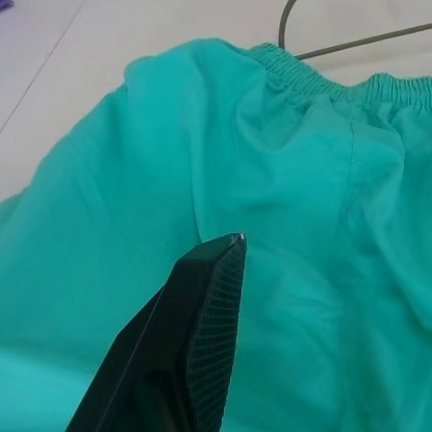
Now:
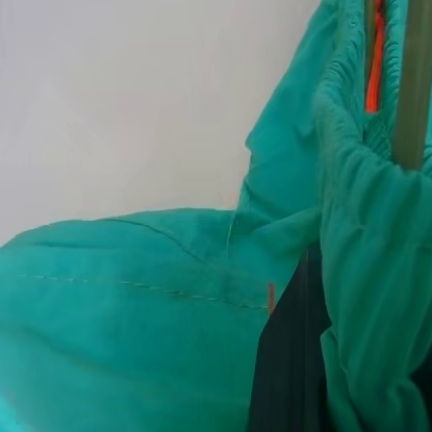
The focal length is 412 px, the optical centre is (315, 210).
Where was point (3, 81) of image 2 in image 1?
[84, 31]
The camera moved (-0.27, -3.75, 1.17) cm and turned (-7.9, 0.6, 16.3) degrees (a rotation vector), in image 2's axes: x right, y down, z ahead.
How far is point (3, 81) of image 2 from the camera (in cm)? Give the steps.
In image 1: (84, 31)
Lens distortion: too large to triangulate
Depth ~ 31.5 cm
